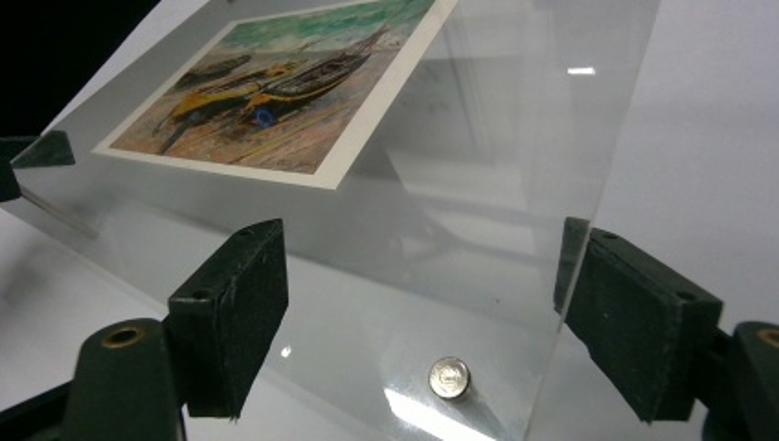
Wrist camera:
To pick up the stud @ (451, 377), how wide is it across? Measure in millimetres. 14 millimetres.
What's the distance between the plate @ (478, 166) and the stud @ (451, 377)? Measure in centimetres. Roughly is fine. 9 centimetres.
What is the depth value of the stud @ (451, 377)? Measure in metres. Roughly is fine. 0.13 metres.
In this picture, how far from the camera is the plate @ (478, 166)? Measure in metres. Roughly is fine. 0.17 metres.
